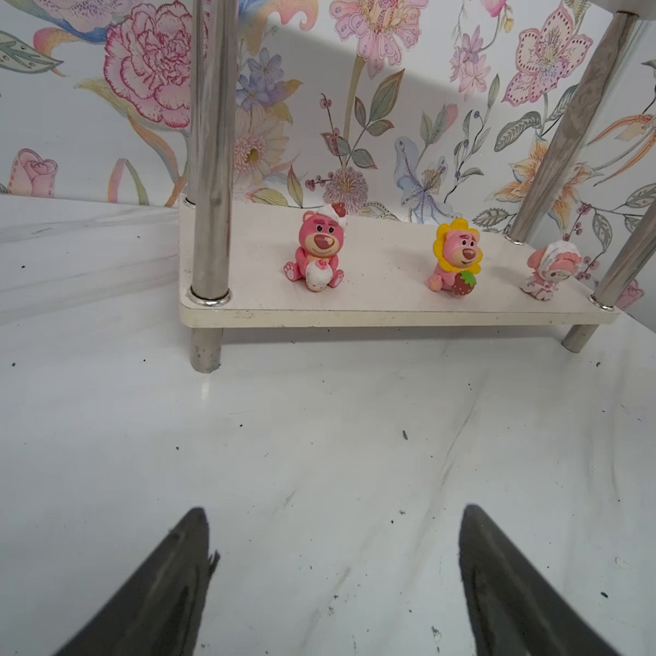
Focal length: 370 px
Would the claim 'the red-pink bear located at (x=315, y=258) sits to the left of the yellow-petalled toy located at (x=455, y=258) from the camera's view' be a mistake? no
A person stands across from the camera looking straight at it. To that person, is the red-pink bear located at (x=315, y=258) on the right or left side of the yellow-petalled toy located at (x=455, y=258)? right
